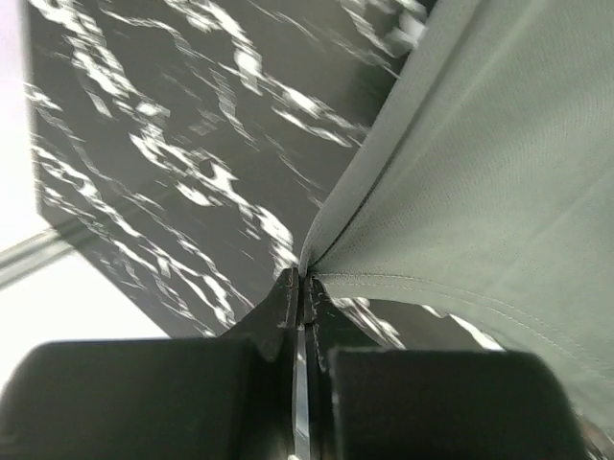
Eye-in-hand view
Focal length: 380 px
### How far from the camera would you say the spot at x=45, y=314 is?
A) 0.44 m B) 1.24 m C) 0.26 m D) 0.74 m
A

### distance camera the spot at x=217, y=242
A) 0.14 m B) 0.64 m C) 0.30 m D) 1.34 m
C

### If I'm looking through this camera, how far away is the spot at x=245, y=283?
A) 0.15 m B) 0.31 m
B

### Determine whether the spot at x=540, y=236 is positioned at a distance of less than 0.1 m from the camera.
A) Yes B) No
B

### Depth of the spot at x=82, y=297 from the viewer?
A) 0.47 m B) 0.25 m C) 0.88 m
A

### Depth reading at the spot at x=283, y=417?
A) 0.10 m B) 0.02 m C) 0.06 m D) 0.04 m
C

